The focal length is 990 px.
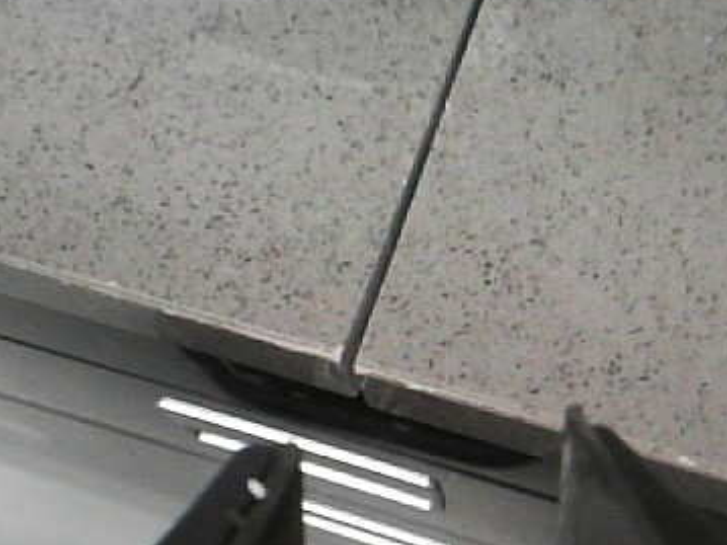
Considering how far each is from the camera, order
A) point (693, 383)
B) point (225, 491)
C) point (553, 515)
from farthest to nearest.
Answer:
point (553, 515) → point (693, 383) → point (225, 491)

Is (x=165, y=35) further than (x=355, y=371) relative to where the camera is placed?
Yes

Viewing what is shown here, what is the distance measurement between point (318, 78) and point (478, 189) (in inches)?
2.69

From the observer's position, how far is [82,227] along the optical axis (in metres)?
0.319

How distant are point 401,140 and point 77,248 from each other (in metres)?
0.107

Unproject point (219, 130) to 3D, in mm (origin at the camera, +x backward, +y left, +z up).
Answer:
(-328, 47, 46)

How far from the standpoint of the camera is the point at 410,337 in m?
0.291

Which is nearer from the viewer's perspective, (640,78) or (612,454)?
(612,454)

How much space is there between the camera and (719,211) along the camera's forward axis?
0.295 meters

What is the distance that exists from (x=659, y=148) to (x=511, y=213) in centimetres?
5.1

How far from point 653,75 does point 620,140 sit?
0.027 m

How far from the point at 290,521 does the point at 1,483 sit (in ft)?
3.676

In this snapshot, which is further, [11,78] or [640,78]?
[11,78]

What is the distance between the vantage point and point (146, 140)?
0.329m

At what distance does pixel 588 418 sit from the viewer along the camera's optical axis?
0.276 meters

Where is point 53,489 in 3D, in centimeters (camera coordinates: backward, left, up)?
(-113.2, 34.1, -23.8)

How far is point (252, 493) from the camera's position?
0.099m

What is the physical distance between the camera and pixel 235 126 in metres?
0.328

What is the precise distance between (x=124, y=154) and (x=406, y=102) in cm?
9.3

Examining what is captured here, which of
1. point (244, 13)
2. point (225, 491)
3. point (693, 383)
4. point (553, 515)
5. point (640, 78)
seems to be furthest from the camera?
point (553, 515)

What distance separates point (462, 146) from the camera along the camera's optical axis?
12.38 inches

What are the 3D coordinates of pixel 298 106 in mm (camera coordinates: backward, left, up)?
(-328, 21, 55)

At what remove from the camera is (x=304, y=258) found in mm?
305
